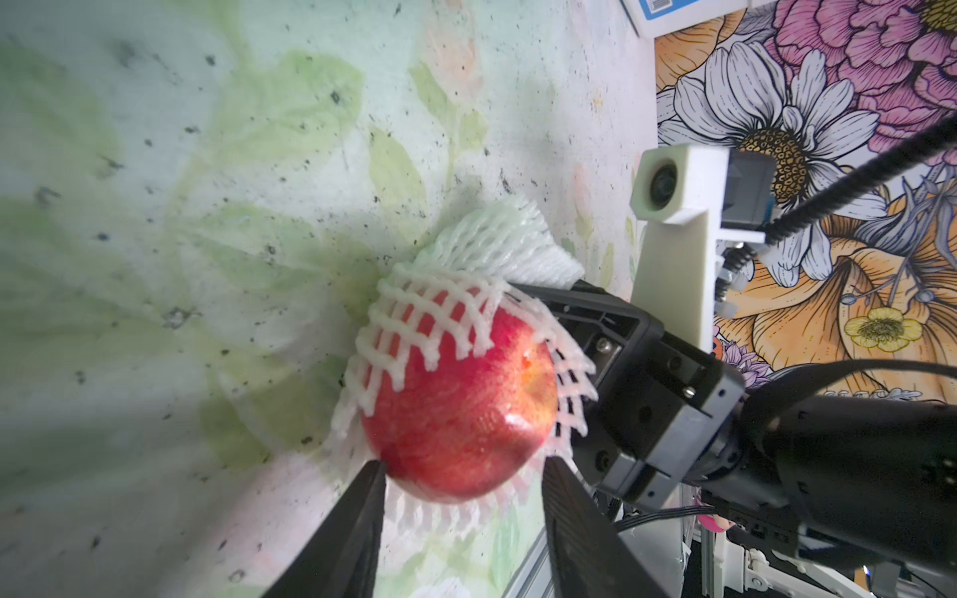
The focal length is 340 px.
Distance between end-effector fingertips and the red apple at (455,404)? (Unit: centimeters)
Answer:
2 cm
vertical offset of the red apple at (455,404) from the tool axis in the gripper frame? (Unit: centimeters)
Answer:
2 cm up
